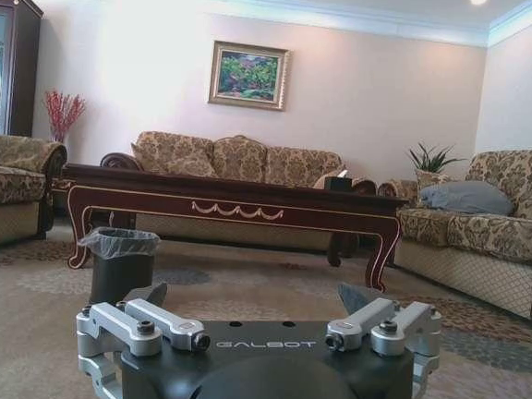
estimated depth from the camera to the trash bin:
1.23 meters.
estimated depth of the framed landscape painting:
3.79 meters.
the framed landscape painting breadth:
0.79 meters.
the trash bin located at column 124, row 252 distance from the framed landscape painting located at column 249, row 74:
3.04 meters.
